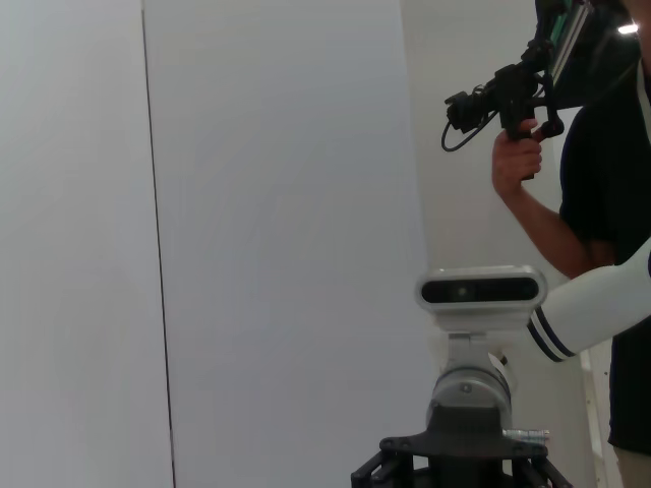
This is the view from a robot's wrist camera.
camera range to the spot at (407, 323)	85.5 centimeters
the spot at (215, 314) distance to camera	87.6 centimeters
3D distance between the spot at (271, 201) and the spot at (285, 458)	35.6 centimeters
measured depth of the spot at (271, 201)	88.5 centimeters
range to the spot at (285, 458)	85.1 centimeters
the spot at (393, 199) distance to camera	87.7 centimeters
point-to-point distance the spot at (200, 121)–the spot at (407, 323)	41.6 centimeters
